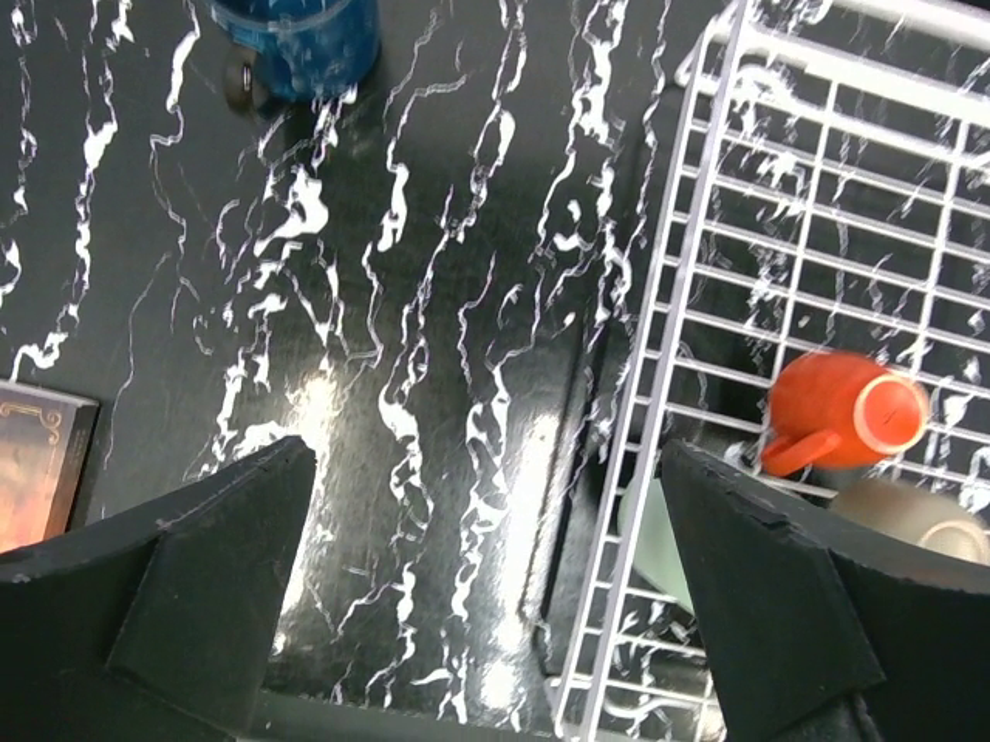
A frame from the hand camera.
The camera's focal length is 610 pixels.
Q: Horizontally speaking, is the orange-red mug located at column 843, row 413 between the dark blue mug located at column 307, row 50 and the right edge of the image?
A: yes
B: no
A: A
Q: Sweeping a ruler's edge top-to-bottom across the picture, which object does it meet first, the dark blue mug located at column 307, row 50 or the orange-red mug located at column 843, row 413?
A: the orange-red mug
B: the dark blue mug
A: B
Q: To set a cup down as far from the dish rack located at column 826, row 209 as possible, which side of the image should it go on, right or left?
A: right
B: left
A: B
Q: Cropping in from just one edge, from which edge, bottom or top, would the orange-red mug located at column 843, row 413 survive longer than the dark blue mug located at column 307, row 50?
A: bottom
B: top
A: B
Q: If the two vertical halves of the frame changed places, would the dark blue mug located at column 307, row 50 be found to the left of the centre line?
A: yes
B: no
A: B
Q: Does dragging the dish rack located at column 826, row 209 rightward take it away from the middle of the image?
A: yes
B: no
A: A
